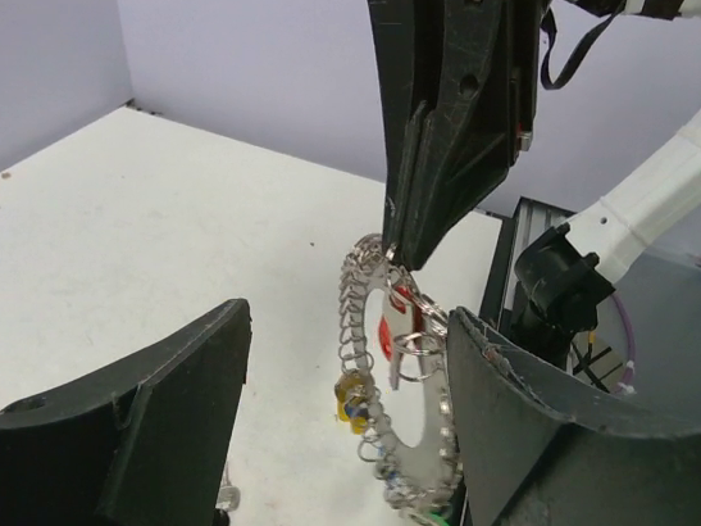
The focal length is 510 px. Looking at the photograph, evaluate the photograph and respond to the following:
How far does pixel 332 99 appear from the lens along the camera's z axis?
2.685 feet

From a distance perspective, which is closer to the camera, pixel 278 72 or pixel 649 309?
pixel 649 309

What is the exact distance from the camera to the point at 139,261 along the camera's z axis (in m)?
0.623

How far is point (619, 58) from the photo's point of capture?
2.107ft

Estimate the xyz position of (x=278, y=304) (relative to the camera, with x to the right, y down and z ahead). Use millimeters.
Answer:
(-84, 49, 595)

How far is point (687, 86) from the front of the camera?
2.086ft

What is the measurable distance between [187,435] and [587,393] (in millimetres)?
75

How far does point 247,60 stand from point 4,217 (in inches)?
16.82

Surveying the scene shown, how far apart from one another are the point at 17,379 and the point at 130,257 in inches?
7.44

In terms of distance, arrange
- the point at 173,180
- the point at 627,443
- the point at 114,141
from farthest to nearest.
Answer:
the point at 114,141
the point at 173,180
the point at 627,443

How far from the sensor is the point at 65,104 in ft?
2.659

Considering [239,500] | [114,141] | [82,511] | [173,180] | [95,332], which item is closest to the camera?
[82,511]

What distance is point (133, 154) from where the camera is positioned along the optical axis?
0.795 m

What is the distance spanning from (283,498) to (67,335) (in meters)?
0.288

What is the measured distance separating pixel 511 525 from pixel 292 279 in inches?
21.95

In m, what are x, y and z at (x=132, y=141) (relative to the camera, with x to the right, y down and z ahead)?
(-0.354, -0.197, 0.821)

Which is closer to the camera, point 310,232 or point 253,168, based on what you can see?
point 310,232

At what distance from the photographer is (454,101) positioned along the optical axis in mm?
205

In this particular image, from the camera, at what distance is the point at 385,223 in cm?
22.8

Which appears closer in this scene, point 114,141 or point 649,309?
point 649,309

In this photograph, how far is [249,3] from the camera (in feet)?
2.517

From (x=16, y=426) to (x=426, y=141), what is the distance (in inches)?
7.35

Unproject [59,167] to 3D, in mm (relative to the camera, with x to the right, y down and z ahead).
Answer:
(-429, -141, 746)
